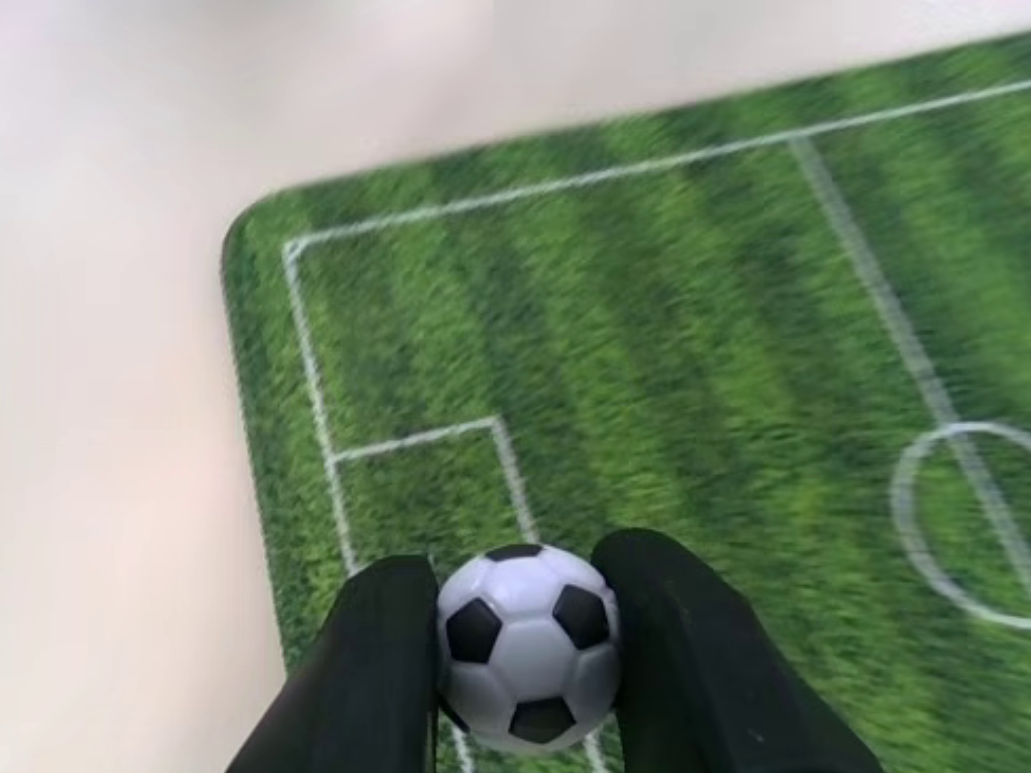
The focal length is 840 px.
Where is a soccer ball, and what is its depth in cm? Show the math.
Pixel: (528, 619)
Edges: (528, 545), (528, 752)
Size in pixels = 752 - 545 = 207 px
Real size ≈ 2.2 cm
Depth = focal length · real size / size in pixels = 840 · 2.2 / 207 = 8.9 cm
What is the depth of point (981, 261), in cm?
15.9
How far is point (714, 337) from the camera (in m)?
0.157
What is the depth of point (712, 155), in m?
0.174
